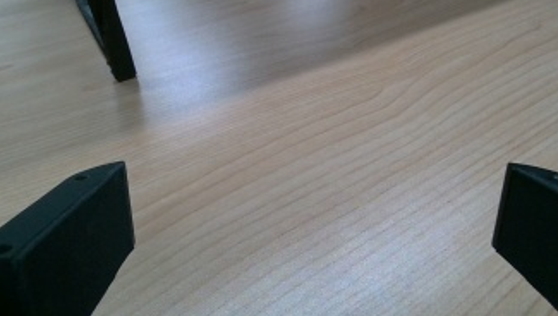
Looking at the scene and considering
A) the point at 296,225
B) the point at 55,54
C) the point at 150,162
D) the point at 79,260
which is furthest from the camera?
the point at 55,54

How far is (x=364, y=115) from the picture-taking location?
0.259 meters

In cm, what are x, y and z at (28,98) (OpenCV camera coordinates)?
(-18.7, -4.4, 27.3)

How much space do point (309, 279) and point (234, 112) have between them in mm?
132

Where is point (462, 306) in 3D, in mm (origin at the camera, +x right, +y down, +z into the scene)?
(81, 66, 165)

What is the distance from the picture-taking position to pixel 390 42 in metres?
0.329

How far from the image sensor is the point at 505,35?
337 mm

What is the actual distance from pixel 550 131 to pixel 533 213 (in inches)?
8.17

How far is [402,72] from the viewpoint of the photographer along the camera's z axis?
0.972 ft

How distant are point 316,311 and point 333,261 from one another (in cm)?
2.6

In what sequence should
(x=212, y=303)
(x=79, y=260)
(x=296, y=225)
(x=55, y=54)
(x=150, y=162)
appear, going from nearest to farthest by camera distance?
1. (x=79, y=260)
2. (x=212, y=303)
3. (x=296, y=225)
4. (x=150, y=162)
5. (x=55, y=54)

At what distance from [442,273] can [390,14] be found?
0.279m

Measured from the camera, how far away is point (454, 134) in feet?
0.805

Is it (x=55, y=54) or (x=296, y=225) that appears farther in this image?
(x=55, y=54)

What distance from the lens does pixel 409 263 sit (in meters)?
0.180

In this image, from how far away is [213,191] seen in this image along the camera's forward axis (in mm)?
212

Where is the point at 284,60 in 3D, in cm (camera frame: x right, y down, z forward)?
(0.4, -8.1, 30.9)

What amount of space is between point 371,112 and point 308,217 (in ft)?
0.334

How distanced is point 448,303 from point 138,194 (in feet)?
0.550

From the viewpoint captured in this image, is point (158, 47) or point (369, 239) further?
point (158, 47)

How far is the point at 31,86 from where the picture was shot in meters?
0.284

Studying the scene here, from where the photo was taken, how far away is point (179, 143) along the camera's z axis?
0.788 feet

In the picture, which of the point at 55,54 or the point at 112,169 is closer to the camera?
the point at 112,169
